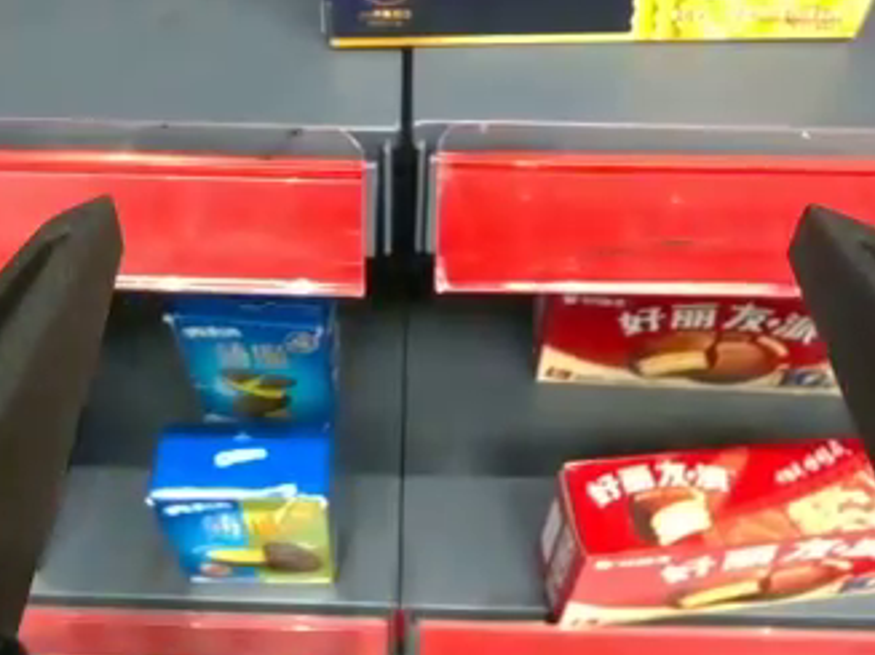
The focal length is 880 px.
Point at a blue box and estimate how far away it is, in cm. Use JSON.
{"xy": [239, 485], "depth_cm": 49.8}
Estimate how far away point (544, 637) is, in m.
0.575
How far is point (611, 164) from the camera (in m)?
0.245
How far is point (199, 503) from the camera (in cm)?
50.3
